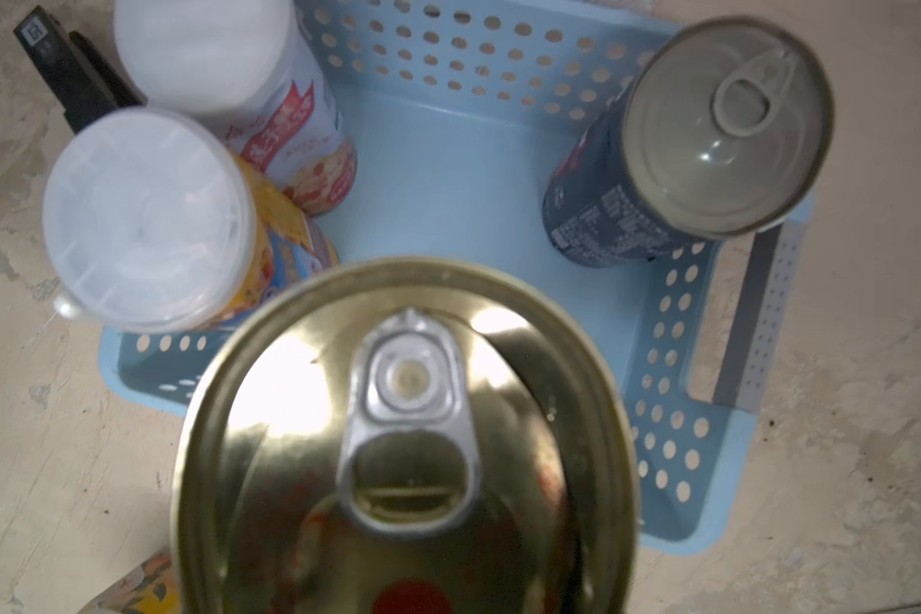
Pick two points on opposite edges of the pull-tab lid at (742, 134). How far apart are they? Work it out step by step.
Physical size ≈ 7.4 cm
Edges: (637, 87), (818, 169)
Size in pixels = sqrt((818 - 637)^2 + (169 - 87)^2) = 199 px
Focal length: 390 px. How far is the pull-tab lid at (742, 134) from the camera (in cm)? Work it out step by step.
Distance from the camera = focal length * physical size / size in pixels = 390 * 7.4 / 199 = 14.5 cm
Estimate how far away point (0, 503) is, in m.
0.289
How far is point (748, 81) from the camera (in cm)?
14.5
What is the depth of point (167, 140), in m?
0.124
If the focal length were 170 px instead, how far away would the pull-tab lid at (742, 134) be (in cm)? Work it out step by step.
Distance from the camera = focal length * physical size / size in pixels = 170 * 7.4 / 199 = 6.3 cm
